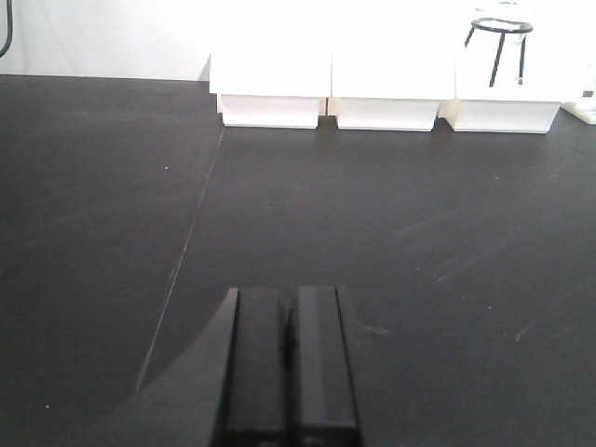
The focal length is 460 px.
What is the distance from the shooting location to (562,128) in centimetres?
65.8

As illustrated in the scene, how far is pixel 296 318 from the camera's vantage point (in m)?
0.097

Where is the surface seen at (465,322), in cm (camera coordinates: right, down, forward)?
(12.7, 8.6, 33.2)

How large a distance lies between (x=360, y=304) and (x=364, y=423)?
0.282m

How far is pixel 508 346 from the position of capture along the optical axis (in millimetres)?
315

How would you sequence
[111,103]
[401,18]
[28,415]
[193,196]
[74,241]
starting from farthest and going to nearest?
[111,103], [401,18], [193,196], [74,241], [28,415]

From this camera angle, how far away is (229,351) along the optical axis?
0.087 m

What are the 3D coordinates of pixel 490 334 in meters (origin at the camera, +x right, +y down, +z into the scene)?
(0.142, 0.092, 0.324)

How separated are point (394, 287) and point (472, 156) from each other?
0.285m

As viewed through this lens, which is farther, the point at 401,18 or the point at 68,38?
the point at 68,38

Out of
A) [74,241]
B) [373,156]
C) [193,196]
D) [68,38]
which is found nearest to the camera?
[74,241]

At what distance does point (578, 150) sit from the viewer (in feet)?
1.951

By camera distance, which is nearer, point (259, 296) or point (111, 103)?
point (259, 296)

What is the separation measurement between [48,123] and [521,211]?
58.6 centimetres

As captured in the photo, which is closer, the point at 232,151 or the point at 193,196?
the point at 193,196

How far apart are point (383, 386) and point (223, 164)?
47.2cm

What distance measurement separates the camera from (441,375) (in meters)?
0.292

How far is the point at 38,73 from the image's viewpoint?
79.3 cm

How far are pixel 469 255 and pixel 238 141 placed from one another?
32.0 cm

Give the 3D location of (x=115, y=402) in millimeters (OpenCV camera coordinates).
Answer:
(-99, 115, 266)

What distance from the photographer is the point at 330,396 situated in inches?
3.02

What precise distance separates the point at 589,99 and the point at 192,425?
0.835 m

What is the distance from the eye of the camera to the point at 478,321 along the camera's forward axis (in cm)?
33.3
